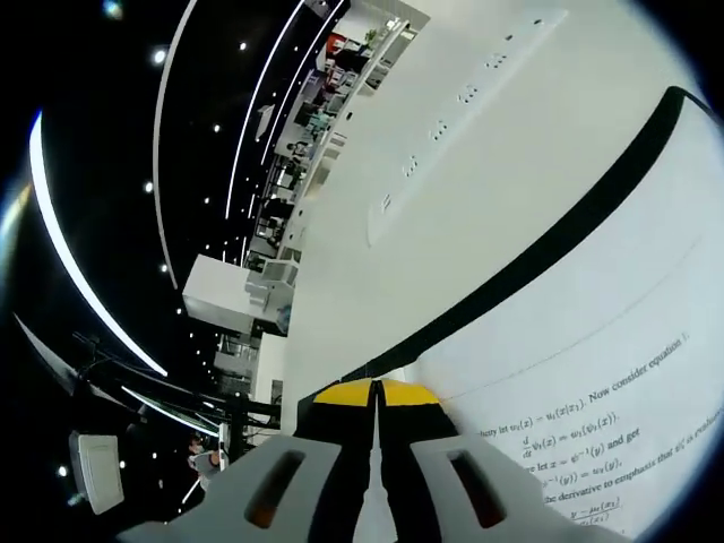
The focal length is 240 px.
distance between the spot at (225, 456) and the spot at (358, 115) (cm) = 221.2
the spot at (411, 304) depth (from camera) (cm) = 14.4
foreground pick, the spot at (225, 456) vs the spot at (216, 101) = spot at (225, 456)
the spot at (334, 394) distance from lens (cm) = 8.9
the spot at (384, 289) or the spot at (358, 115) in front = spot at (384, 289)
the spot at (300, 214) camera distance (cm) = 239.7
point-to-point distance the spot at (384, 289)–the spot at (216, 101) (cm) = 447.0
